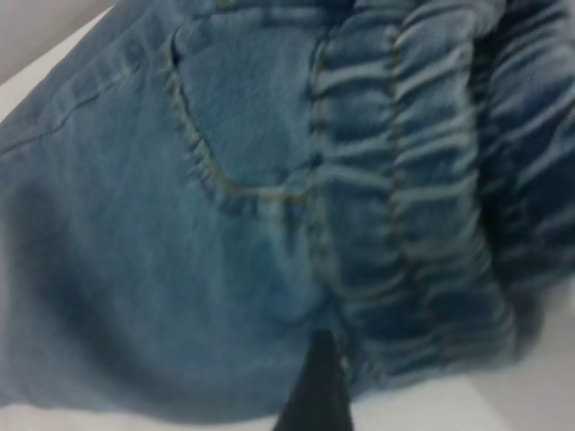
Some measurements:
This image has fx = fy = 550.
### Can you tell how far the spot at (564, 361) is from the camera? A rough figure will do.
Roughly 16 centimeters from the viewpoint.

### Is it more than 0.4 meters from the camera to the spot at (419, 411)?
no

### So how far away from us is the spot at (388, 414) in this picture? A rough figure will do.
I'd estimate 19 centimeters.

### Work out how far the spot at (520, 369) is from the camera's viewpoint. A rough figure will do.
It's about 17 centimeters away.

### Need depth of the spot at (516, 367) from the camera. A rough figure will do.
17 centimeters.

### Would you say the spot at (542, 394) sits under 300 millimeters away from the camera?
yes

